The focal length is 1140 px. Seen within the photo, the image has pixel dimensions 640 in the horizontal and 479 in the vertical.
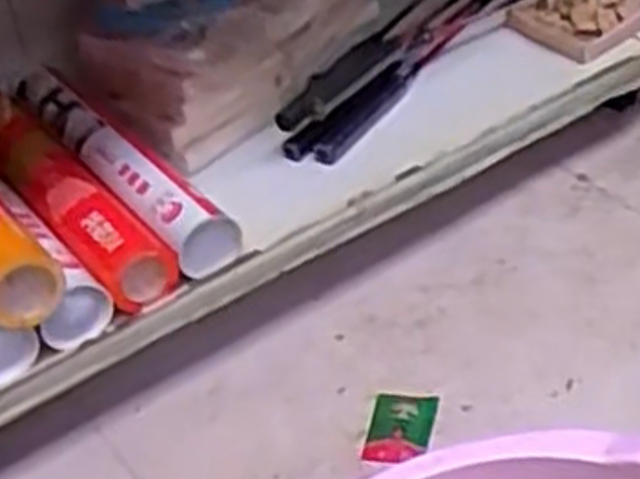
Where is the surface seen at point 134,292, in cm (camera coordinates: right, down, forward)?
(-15.7, 4.5, 97.5)

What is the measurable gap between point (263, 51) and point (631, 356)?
45.2cm

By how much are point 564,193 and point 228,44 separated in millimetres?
415

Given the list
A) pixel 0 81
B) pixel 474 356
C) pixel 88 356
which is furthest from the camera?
pixel 0 81

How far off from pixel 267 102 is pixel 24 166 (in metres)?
0.235

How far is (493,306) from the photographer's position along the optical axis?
1.095 m

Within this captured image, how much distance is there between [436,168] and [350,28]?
0.709ft

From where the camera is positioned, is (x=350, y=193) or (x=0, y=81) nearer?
(x=350, y=193)

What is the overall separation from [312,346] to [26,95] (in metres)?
0.392

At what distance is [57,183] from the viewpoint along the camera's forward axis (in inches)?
41.40

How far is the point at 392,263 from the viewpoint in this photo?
1153 millimetres

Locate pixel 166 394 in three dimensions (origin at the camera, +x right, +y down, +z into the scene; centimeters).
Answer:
(-13.7, 13.9, 103.1)

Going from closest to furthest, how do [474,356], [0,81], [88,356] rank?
[88,356] < [474,356] < [0,81]

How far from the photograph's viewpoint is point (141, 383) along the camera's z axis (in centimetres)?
103.8

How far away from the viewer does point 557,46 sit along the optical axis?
1219mm

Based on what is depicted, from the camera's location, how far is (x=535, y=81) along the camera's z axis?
1.208m

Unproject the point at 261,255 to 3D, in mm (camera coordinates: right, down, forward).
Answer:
(-52, 15, 1018)

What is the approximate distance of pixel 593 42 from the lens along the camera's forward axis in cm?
122.1

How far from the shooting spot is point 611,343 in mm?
1049

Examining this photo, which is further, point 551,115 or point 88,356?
point 551,115

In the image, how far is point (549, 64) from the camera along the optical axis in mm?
1217

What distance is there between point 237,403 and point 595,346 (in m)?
0.335
